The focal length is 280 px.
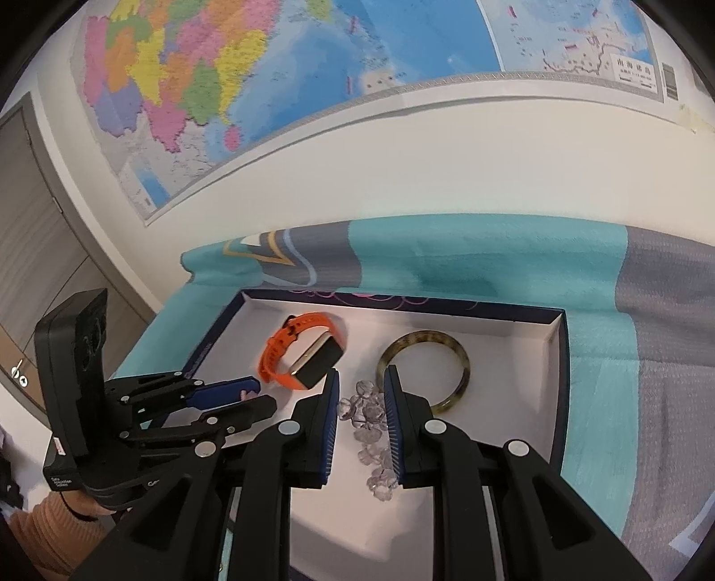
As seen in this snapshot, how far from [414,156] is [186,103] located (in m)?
0.291

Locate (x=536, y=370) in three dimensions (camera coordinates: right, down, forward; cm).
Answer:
(10.9, 3.9, 14.1)

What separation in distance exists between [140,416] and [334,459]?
0.474 feet

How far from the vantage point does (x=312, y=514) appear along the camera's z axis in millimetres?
130

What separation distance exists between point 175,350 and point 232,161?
261 mm

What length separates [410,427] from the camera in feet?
0.258

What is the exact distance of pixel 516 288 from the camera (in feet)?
0.666

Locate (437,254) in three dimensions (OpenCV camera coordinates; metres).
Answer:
(0.066, -0.046, 0.226)

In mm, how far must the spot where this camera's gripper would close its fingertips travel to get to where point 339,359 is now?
76

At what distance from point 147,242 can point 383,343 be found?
80.2cm

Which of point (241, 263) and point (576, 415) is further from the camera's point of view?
point (241, 263)

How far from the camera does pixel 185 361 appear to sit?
11.39 inches

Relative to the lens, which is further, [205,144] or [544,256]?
[205,144]

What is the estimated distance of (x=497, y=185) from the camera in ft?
0.585

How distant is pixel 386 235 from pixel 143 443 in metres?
0.245

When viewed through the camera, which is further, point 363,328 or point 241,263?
point 241,263

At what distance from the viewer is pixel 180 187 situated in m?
0.351

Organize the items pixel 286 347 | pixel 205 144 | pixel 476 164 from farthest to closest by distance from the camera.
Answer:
pixel 205 144
pixel 286 347
pixel 476 164

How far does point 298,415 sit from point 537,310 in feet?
0.463

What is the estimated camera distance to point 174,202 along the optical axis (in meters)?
0.393

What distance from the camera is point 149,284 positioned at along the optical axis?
3.228 feet

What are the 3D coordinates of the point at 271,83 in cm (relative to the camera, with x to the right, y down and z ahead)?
(-8.1, -20.6, 17.8)

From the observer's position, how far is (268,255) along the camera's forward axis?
0.341m

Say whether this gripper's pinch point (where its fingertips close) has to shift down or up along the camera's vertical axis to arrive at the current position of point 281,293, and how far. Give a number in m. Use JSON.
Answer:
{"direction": "up", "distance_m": 0.050}

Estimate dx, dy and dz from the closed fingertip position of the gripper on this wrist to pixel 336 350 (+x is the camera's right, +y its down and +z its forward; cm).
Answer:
(-1.8, -0.6, 6.9)

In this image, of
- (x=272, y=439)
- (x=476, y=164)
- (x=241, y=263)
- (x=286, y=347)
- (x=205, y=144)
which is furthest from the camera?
(x=241, y=263)

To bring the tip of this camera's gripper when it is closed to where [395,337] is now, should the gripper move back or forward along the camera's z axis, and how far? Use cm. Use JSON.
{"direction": "forward", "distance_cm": 6.7}
